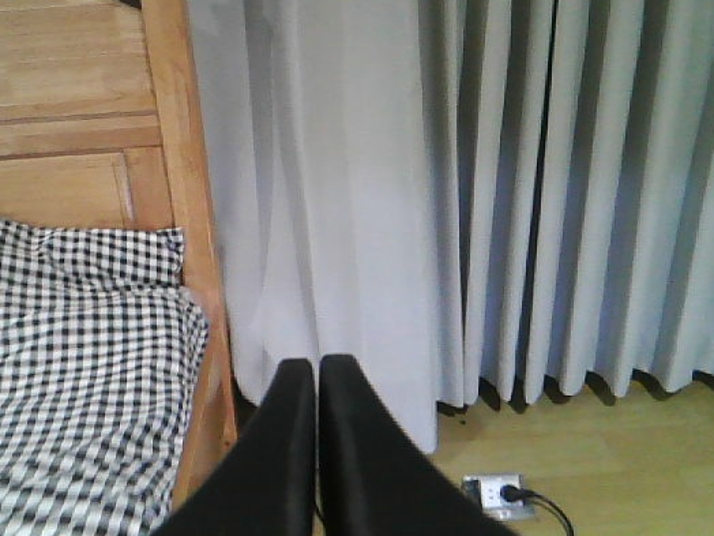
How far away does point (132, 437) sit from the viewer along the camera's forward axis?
2.498 feet

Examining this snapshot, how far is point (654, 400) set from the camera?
165.1cm

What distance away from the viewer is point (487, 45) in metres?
1.250

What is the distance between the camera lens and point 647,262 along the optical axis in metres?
1.483

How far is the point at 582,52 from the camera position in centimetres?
133.4

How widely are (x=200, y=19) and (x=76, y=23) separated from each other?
0.712 feet

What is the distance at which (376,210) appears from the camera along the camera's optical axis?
1254 millimetres

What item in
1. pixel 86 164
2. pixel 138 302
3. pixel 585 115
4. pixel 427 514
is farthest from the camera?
pixel 585 115

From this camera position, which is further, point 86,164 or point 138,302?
point 86,164

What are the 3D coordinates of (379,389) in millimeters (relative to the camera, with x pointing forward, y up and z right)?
(1346, -238, 44)

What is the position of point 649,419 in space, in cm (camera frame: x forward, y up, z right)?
(159.1, -33.7, 65.2)

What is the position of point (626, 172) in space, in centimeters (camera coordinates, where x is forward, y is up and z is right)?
(145.1, 20.1, 56.1)

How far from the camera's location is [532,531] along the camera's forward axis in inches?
51.64

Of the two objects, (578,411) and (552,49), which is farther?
(578,411)

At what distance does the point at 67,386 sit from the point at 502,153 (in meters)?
0.942

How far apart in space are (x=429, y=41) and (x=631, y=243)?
621mm

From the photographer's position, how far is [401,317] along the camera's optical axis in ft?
4.306

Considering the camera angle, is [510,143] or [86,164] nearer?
[86,164]

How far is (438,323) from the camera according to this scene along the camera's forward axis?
1.476 m

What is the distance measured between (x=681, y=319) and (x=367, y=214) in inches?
30.83

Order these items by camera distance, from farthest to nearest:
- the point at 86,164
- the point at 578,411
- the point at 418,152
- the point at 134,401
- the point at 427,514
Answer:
the point at 578,411 > the point at 418,152 > the point at 86,164 > the point at 134,401 > the point at 427,514

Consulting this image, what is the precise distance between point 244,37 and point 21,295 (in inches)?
22.33

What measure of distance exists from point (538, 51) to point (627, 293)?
1.887 feet
